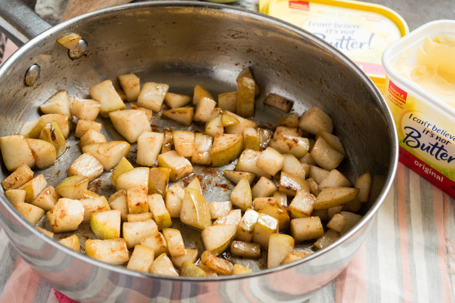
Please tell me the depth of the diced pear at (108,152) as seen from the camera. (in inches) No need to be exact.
approximately 16 in
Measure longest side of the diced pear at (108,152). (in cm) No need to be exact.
approximately 3 cm
